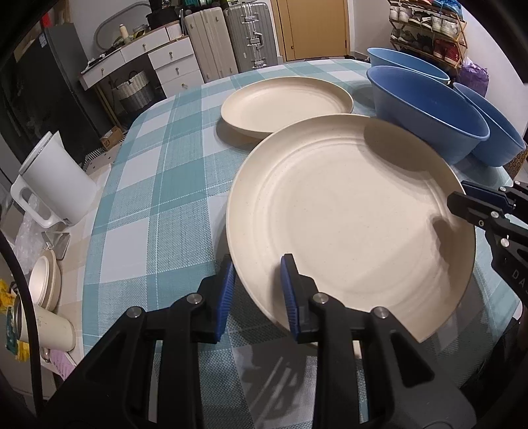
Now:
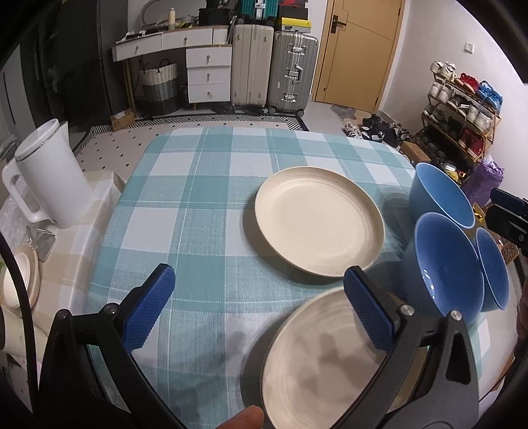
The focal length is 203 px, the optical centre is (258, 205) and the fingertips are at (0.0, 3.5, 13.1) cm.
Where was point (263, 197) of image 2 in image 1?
[229, 110]
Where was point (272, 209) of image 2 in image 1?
[240, 116]
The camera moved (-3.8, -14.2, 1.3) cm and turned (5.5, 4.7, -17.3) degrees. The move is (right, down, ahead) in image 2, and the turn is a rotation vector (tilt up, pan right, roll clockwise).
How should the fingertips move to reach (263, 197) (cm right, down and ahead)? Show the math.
Match in image 1: (229, 110)
Lens distortion: too large to triangulate
Depth by eye ≈ 33.1 cm
Right of the camera = (x - centre x) × depth / focal length = (263 - 258) × 33.1 / 203 = 0.8 cm
Down from the camera = (y - centre y) × depth / focal length = (197 - 205) × 33.1 / 203 = -1.3 cm
From the fingertips = (right, down, depth) - fingertips = (0.8, -1.3, 33.1) - (0.0, 3.5, 13.1) = (0.8, -4.8, 20.0) cm
Between the fingers? no
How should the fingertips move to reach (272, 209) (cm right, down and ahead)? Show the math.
Match in image 1: (240, 116)
Lens distortion: too large to triangulate
Depth by eye ≈ 33.5 cm
Right of the camera = (x - centre x) × depth / focal length = (272 - 258) × 33.5 / 203 = 2.3 cm
Down from the camera = (y - centre y) × depth / focal length = (209 - 205) × 33.5 / 203 = 0.7 cm
From the fingertips = (right, down, depth) - fingertips = (2.3, 0.7, 33.5) - (0.0, 3.5, 13.1) = (2.3, -2.8, 20.4) cm
Between the fingers? no
